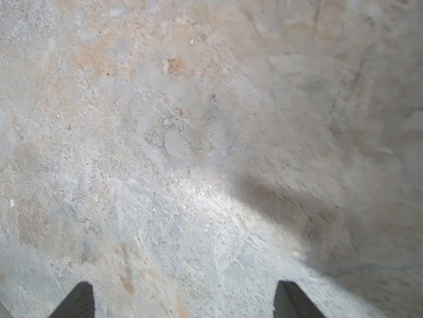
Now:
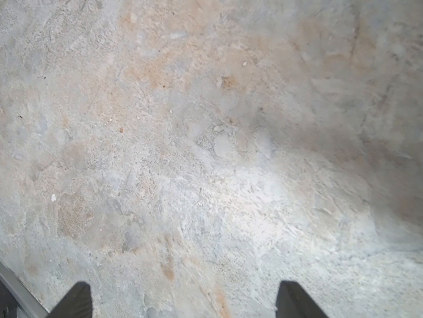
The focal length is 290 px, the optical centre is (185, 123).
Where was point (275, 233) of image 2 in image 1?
[236, 245]
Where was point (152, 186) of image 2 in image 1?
[105, 190]
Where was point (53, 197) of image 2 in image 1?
[11, 203]
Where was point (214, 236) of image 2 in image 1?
[171, 247]
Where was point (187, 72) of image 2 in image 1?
[131, 56]
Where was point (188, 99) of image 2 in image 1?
[134, 88]
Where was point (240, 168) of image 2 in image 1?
[194, 169]
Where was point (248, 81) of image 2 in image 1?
[197, 62]
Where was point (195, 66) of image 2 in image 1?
[139, 48]
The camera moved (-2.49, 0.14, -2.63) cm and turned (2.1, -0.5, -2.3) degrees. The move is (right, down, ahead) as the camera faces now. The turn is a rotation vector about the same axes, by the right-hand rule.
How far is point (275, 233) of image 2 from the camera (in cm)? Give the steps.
Same point in image 1: (236, 245)
Lens distortion: small, but non-square pixels can throw off triangulation
Depth by eye ≈ 14.8 cm
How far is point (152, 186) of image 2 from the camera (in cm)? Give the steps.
Same point in image 1: (105, 190)
Lens distortion: small, but non-square pixels can throw off triangulation
Depth by eye ≈ 19.6 cm
